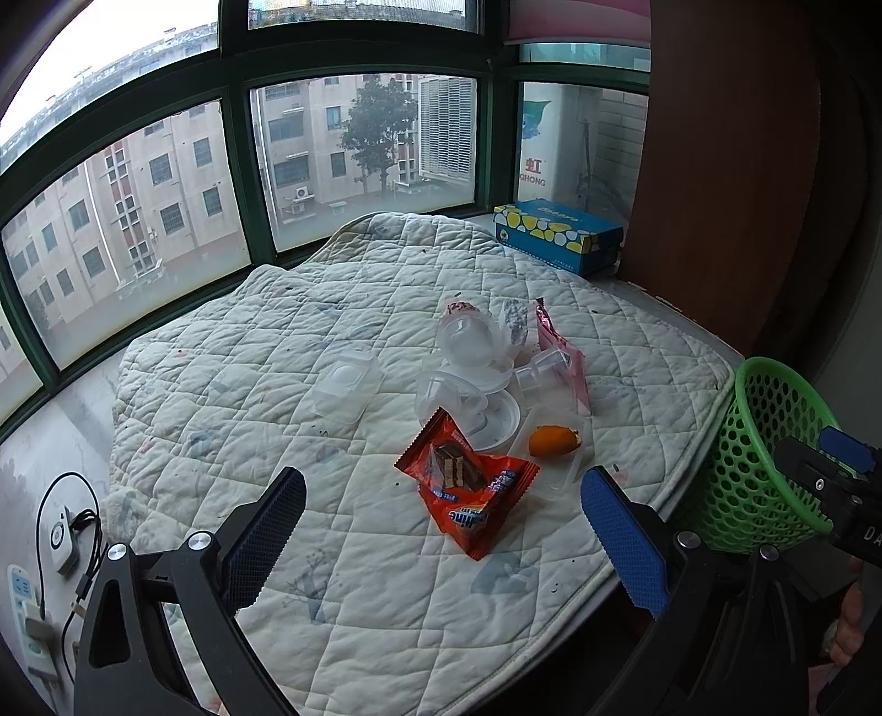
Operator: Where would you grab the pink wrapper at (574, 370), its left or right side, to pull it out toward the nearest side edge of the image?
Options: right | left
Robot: right
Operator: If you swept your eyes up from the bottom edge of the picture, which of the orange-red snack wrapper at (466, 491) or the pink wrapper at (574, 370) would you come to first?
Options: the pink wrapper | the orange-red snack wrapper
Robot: the orange-red snack wrapper
